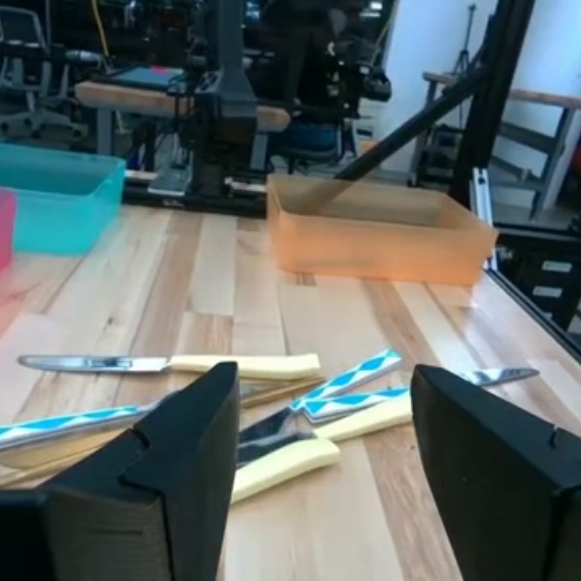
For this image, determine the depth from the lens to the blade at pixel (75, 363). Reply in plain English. Looks like 36.9 centimeters.
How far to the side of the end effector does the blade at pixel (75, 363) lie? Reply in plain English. That's 15.4 centimeters left.
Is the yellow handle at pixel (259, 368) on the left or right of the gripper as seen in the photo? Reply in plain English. Going by the photo, left.
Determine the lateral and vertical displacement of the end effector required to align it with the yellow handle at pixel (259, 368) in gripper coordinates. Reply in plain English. Move the gripper 2.4 centimeters left and 12.5 centimeters down.
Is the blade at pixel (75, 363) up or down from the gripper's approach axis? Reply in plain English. To aim directly at the blade at pixel (75, 363), the end effector must shift, in its own frame, down.
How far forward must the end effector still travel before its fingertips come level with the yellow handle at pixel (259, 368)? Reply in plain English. Roughly 24.4 centimeters ahead of the tips.
